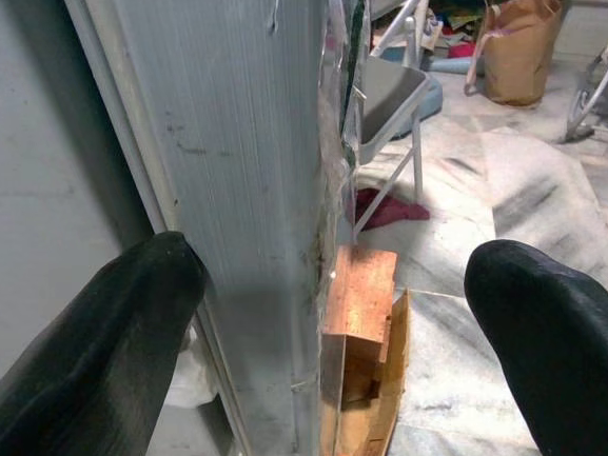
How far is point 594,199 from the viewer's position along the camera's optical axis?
122.0cm

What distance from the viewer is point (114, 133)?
9.0 cm

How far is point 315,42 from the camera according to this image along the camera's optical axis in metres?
0.072

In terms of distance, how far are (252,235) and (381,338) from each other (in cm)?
66.5

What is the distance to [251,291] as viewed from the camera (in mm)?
106

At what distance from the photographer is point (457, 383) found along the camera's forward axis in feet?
2.791

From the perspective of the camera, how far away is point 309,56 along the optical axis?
0.235ft

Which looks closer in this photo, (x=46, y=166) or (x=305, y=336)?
(x=46, y=166)

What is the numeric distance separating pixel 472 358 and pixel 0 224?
932 mm

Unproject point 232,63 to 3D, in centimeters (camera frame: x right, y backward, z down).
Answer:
(-1.1, -6.8, -2.6)

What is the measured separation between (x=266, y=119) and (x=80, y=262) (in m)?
0.063

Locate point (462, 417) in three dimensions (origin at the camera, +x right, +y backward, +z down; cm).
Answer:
(30.1, -80.9, 36.2)

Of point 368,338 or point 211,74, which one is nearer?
point 211,74

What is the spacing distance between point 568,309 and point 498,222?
1.177 meters

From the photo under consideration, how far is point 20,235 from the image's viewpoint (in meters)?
0.099

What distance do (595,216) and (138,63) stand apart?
1374 millimetres

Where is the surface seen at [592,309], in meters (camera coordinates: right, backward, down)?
(0.044, -0.065, 0.012)

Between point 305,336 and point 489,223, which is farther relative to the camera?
point 489,223

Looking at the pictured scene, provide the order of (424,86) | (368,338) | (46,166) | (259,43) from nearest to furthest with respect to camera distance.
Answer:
(259,43) → (46,166) → (368,338) → (424,86)

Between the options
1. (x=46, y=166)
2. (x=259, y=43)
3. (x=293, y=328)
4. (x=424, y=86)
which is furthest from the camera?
(x=424, y=86)

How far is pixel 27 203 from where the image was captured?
93mm

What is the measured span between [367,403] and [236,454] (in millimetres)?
654

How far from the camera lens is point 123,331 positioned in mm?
65
